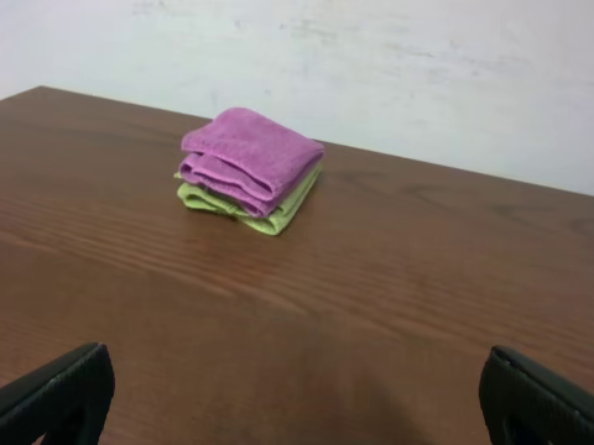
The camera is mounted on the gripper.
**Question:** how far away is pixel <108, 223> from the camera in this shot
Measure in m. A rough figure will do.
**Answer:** The camera is 0.39 m from pixel <108, 223>.

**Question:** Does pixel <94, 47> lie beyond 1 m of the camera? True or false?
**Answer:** false

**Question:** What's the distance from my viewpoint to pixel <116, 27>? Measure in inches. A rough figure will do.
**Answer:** About 25 in.

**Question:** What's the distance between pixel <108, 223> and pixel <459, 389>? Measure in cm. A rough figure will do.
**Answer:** Estimated: 34 cm.

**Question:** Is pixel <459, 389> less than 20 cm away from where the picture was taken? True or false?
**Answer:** false

